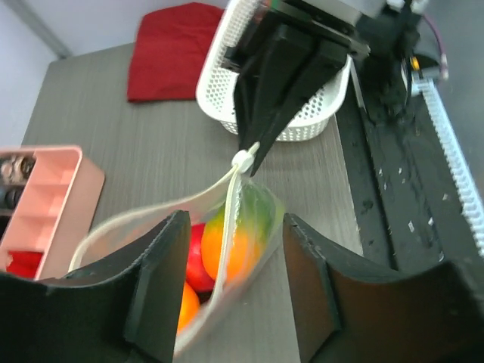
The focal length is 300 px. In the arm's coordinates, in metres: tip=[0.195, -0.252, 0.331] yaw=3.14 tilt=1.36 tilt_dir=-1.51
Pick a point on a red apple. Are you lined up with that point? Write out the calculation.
Red apple: at (199, 279)
Where the gripper would land if it went straight down: (294, 293)
Gap right in the image ≈ -0.102 m
Gap up in the image ≈ 0.007 m
Image right, in the arm's axes = (cos(yaw), sin(yaw)) = (cos(3.14), sin(3.14)) = (-1.000, 0.002)
Image up, in the arm's axes = (-sin(yaw), cos(yaw)) = (-0.002, -1.000)
Move = gap right × image right + gap up × image up = -0.102 × (-1.000, 0.002) + 0.007 × (-0.002, -1.000) = (0.102, -0.007) m
Goal = tip + move = (0.195, -0.252) + (0.102, -0.007) = (0.297, -0.259) m
Distance to move = √(0.102² + (-0.007)²) = 0.102 m
Lined up (within 0.02 m)? 0.102 ≥ 0.02, so no
